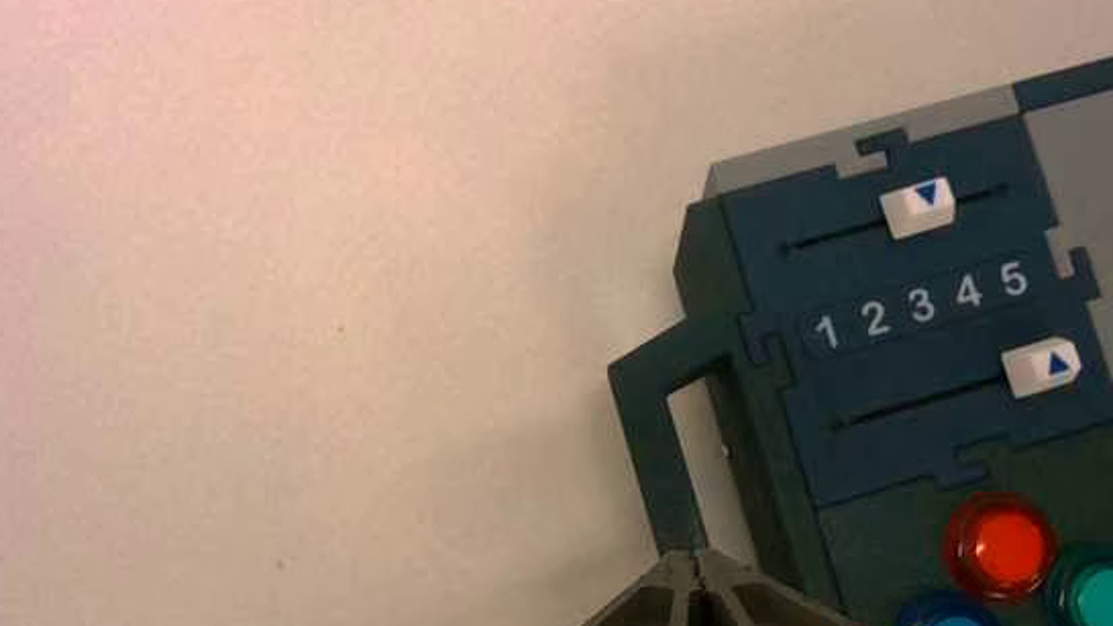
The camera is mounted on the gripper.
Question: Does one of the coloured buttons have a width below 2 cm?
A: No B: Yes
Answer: A

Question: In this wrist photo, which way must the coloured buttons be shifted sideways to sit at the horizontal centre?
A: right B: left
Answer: B

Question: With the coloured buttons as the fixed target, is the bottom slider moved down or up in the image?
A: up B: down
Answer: B

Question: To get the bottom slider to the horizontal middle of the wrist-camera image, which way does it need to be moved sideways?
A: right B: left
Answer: B

